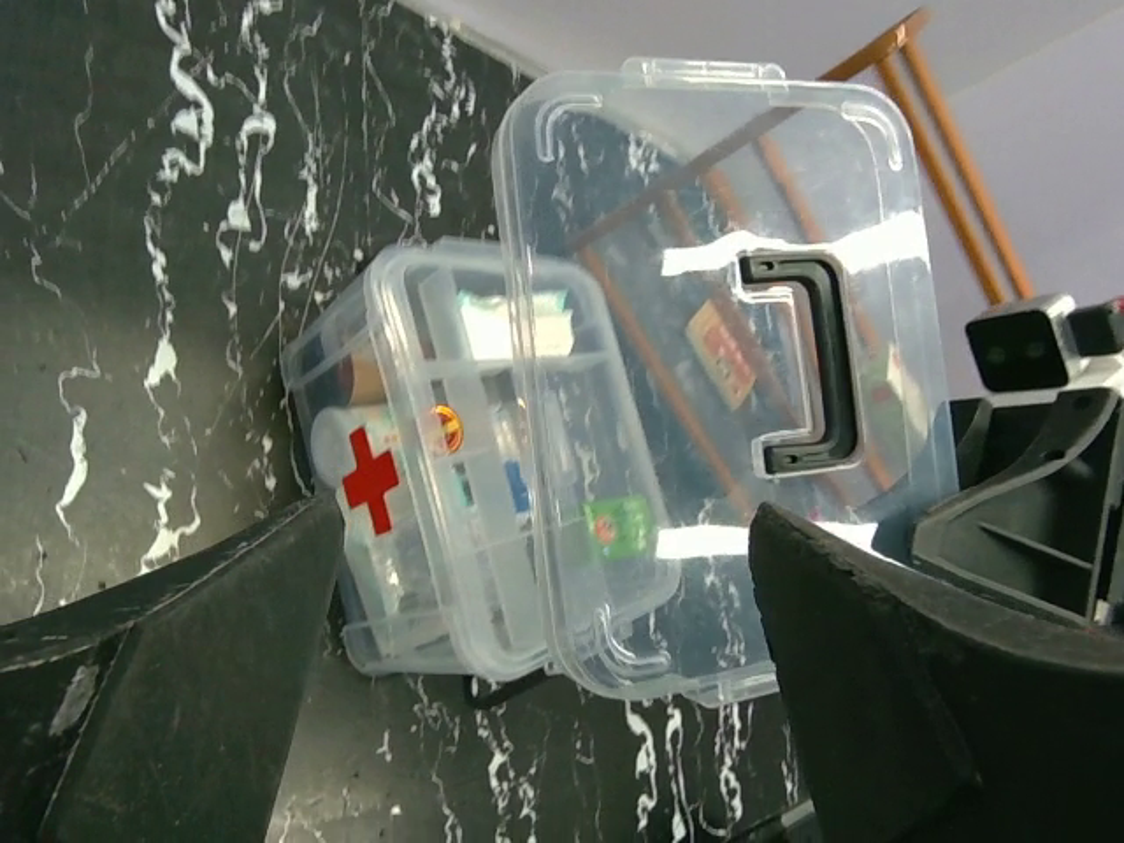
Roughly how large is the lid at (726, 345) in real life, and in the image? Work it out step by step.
Real span ≈ 23.1 cm
Endpoints: (696, 64), (764, 691)
Span in the image = √((764 - 696)² + (691 - 64)²) = 631 px
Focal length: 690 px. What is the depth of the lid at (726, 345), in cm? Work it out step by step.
Distance from the camera = focal length · real span / span in the image = 690 · 23.1 / 631 = 25.3 cm
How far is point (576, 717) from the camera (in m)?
0.49
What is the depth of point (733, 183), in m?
0.25
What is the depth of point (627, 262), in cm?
23.7
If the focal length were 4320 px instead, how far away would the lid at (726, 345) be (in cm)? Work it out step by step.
Distance from the camera = focal length · real span / span in the image = 4320 · 23.1 / 631 = 158.1 cm
